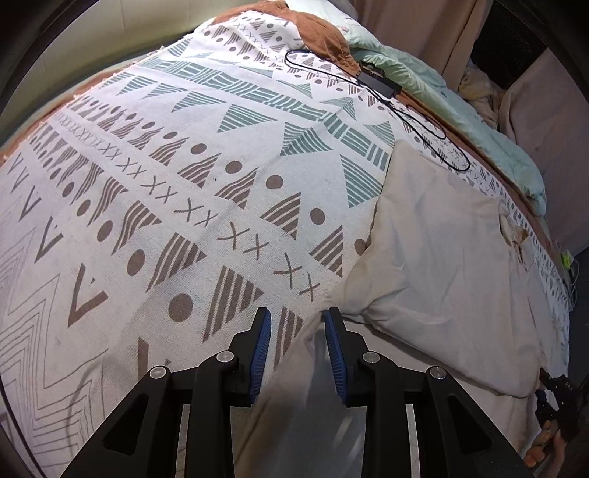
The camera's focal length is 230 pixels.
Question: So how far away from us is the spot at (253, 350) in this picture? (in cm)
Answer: 7.9 cm

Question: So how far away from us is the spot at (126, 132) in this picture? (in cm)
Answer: 17.0 cm

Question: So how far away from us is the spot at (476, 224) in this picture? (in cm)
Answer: 26.0 cm

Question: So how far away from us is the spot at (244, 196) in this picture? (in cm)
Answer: 16.6 cm

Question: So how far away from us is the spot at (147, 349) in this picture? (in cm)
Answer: 9.8 cm

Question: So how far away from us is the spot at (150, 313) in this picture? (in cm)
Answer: 10.7 cm

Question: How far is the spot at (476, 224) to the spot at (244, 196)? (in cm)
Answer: 32.6 cm

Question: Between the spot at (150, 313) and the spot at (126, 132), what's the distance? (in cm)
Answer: 20.9 cm

